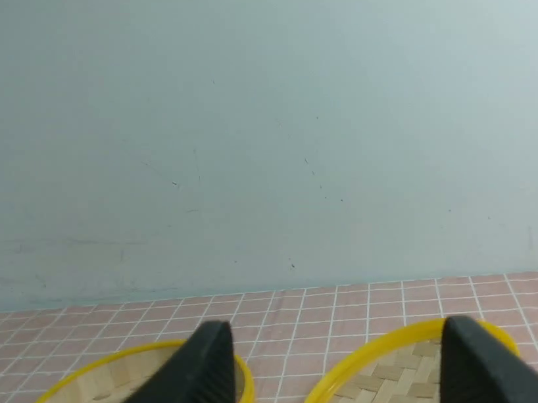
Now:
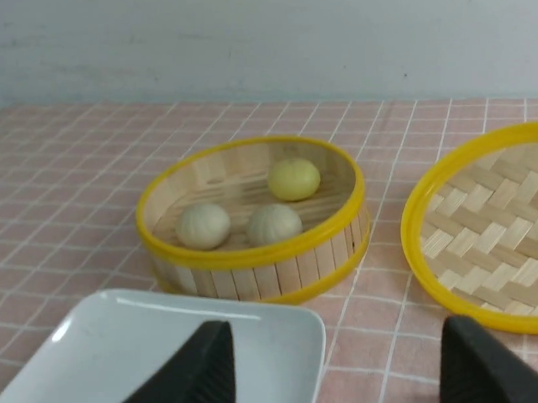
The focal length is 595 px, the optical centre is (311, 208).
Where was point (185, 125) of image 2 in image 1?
[75, 333]
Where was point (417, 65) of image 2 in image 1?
[302, 257]
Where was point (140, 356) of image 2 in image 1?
out of view
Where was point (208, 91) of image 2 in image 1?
[100, 295]
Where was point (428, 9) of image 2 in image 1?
[305, 209]
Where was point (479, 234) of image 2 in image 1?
out of view
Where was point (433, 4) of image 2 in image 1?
[309, 204]
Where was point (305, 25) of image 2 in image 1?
[194, 228]
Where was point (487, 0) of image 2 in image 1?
[356, 199]
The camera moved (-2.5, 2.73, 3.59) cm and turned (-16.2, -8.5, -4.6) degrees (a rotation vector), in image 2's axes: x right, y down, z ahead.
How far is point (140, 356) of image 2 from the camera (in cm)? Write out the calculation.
Match in image 1: out of view, so can't triangulate
Estimated depth ≈ 49.5 cm
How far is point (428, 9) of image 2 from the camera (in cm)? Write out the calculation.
Match in image 1: (305, 209)
Lens distortion: small
With the camera's turn undone = (305, 209) rotated by (16.2, 8.5, 4.6) degrees = (403, 38)
Disparity in y = 38 − 9 = 29 px
Pixels from centre = 38 − 208 = -170 px
Depth = (focal length × move down − pixels from centre × move ahead) ÷ disparity = (595 × 2.73 − (-170) × 3.59) ÷ 29 = (1624.35 − (-610.3)) ÷ 29 = 2234.65 ÷ 29 = 77.1 cm
